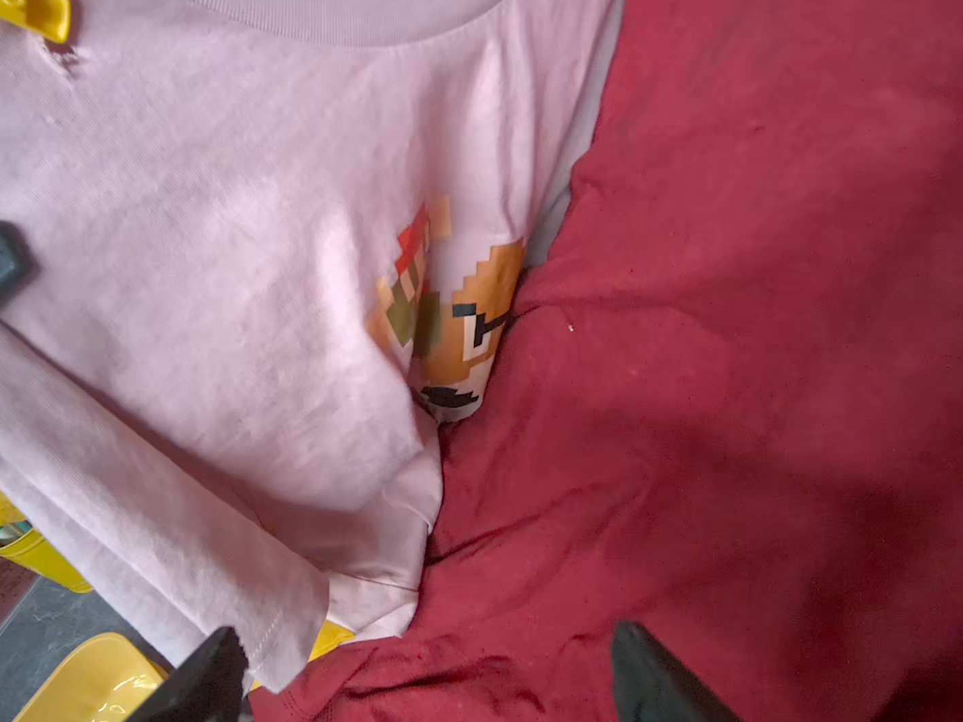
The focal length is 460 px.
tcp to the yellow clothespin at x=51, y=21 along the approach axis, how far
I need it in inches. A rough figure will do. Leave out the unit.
4
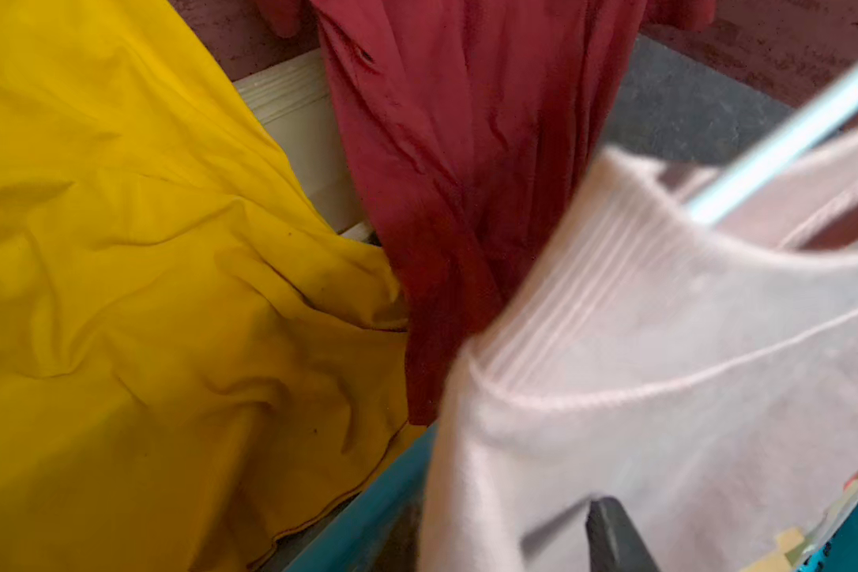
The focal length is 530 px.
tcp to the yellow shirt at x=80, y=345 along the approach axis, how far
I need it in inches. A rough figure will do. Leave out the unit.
8
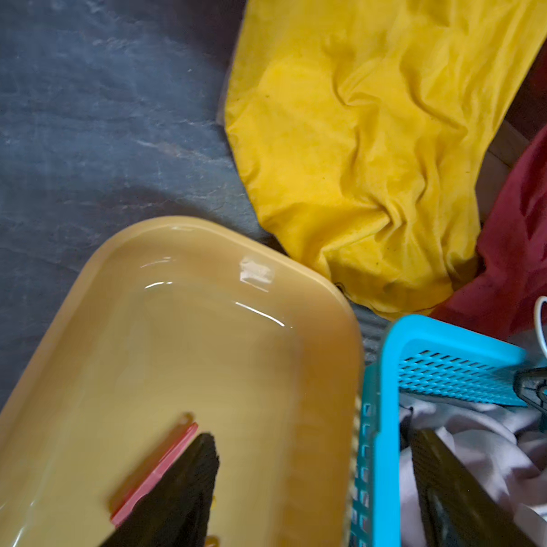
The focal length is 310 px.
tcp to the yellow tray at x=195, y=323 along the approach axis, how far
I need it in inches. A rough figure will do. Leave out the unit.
4
